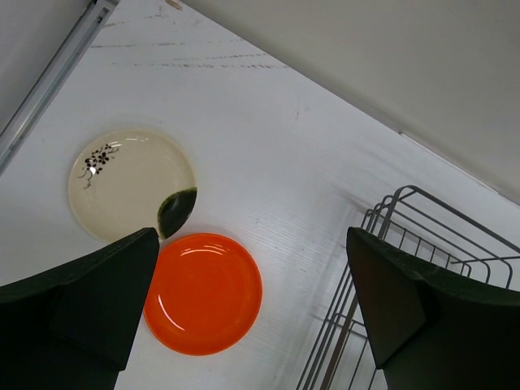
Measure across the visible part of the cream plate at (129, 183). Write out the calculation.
Physical size ≈ 15.4 cm
Edges: (67, 189), (195, 181)
Apparent size = √((195 - 67)² + (189 - 181)²) = 128 px
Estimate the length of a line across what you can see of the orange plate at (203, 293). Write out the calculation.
Physical size ≈ 15.2 cm
Edges: (188, 354), (222, 236)
Apparent size = √((222 - 188)² + (354 - 236)²) = 123 px
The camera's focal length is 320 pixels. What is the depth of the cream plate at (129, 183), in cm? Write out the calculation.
Distance from the camera = focal length · physical size / apparent size = 320 · 15.4 / 128 = 38.5 cm
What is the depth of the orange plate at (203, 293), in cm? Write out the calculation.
Distance from the camera = focal length · physical size / apparent size = 320 · 15.2 / 123 = 39.5 cm
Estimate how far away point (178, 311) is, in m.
0.400
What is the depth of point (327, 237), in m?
0.473
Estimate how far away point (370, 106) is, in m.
0.515
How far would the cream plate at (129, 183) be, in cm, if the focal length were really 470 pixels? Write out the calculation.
Distance from the camera = focal length · physical size / apparent size = 470 · 15.4 / 128 = 56.5 cm
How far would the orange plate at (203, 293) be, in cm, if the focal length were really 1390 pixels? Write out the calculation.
Distance from the camera = focal length · physical size / apparent size = 1390 · 15.2 / 123 = 171.8 cm
